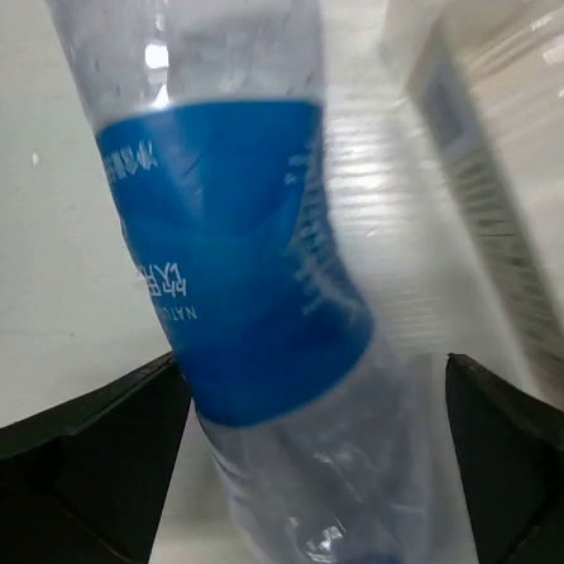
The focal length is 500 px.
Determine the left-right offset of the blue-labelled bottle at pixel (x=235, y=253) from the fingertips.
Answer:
Left: 1.3 cm.
